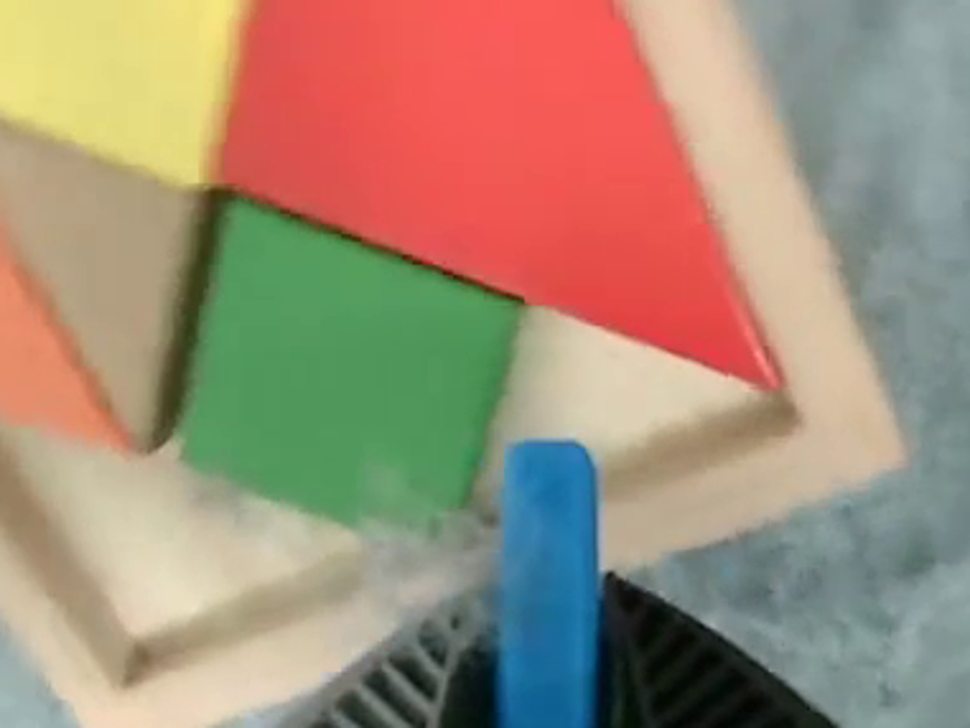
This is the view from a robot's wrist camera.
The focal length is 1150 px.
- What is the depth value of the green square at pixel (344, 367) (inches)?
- Roughly 5.4 inches from the viewpoint.
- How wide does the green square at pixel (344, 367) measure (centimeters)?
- 3.7 centimeters wide.
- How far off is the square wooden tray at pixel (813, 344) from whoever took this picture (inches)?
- 5.2 inches or so.
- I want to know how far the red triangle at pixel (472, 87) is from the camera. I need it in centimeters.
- 12.4 centimeters, roughly.
